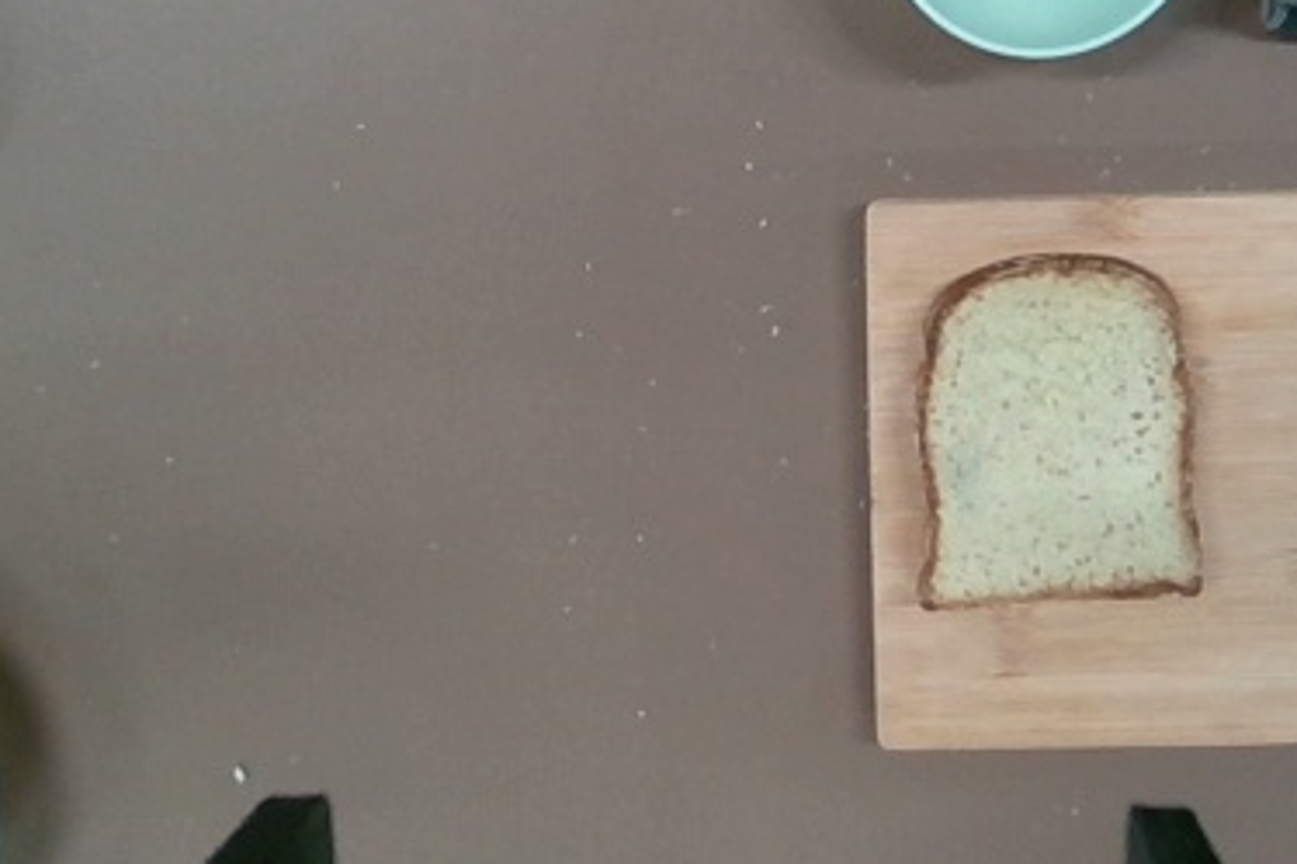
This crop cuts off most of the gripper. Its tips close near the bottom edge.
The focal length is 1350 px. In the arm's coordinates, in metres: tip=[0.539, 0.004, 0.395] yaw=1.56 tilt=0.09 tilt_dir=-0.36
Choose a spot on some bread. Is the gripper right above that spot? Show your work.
Bread: pixel (1055, 386)
Where the gripper would land: (824, 300)
Gap right in the image ≈ 0.094 m
Gap up in the image ≈ -0.033 m
Image right, in the arm's axes = (cos(yaw), sin(yaw)) = (cos(1.56), sin(1.56)) = (0.011, 1.000)
Image up, in the arm's axes = (-sin(yaw), cos(yaw)) = (-1.000, 0.011)
Move = gap right × image right + gap up × image up = 0.094 × (0.011, 1.000) + (-0.033) × (-1.000, 0.011) = (0.034, 0.094) m
Goal = tip + move = (0.539, 0.004) + (0.034, 0.094) = (0.573, 0.098) m
Distance to move = √(0.034² + 0.094²) = 0.100 m
Lined up (within 0.02 m)? 0.100 ≥ 0.02, so no
